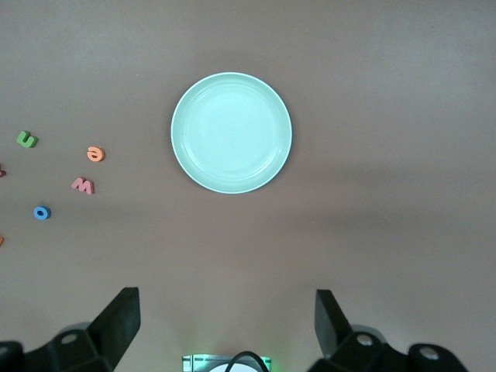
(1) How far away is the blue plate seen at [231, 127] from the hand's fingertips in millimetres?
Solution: 382 mm
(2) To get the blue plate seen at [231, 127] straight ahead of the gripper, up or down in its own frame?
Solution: up
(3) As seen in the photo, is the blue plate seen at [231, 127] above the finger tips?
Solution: yes
